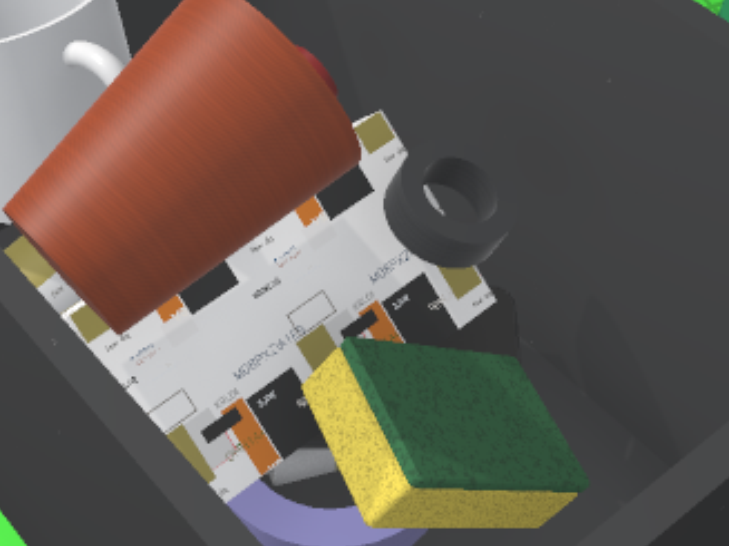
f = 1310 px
Estimate the distance from the camera to the mug at (7, 81).
~48.3 cm
How far back from the lens is the cup at (183, 159)?
~41.7 cm
Pixel (487, 373) or pixel (54, 509): which one is farther away from the camera?
pixel (487, 373)
Find the distance between pixel (45, 286) and the camera.
~53.5 cm
